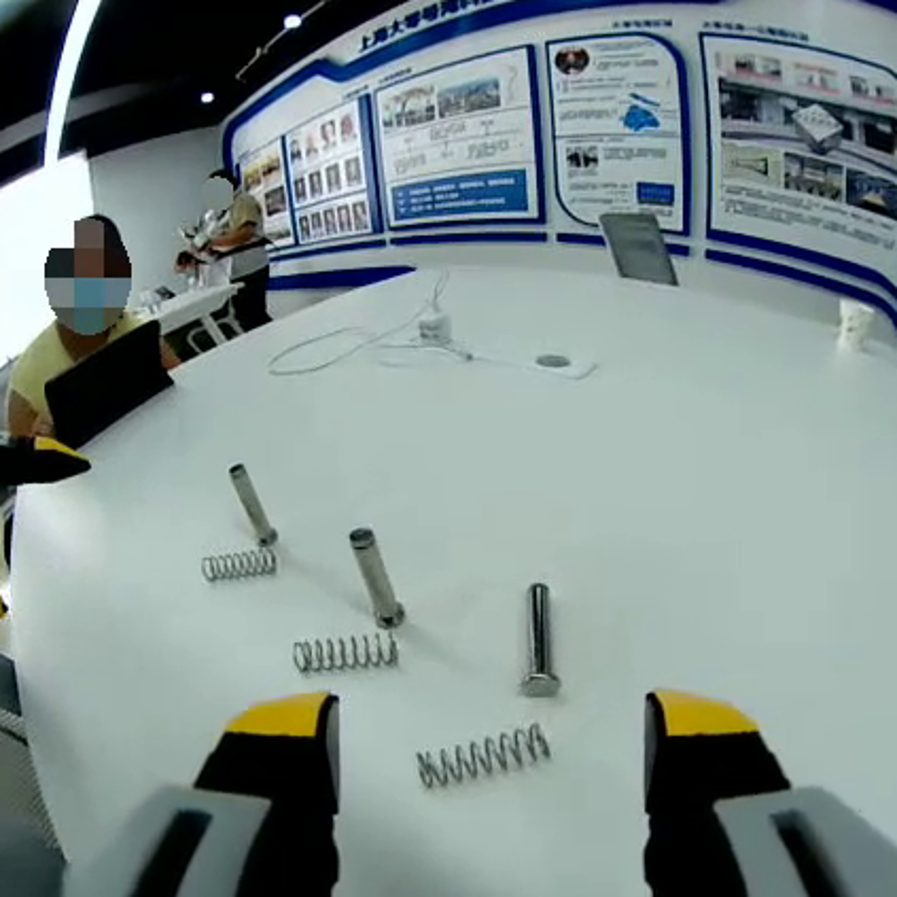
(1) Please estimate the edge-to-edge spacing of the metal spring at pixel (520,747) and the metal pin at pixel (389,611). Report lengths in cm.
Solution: 7.2 centimetres
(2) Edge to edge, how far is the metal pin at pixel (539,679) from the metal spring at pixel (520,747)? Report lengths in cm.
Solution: 1.6 centimetres
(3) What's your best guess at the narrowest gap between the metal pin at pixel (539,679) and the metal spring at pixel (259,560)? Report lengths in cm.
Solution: 15.9 centimetres
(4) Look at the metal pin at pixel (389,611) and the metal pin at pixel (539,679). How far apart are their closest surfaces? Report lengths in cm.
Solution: 6.4 centimetres
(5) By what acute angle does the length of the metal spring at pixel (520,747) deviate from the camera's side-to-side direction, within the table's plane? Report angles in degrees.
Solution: 10°
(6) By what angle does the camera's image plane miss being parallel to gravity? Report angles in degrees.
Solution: 31°
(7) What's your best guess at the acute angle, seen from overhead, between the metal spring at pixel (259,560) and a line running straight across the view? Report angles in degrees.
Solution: 7°
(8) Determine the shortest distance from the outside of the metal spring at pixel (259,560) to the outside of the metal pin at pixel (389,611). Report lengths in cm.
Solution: 8.6 centimetres
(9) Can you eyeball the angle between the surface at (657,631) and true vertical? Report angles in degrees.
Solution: 90°
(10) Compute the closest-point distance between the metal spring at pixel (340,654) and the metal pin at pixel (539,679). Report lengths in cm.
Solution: 6.0 centimetres
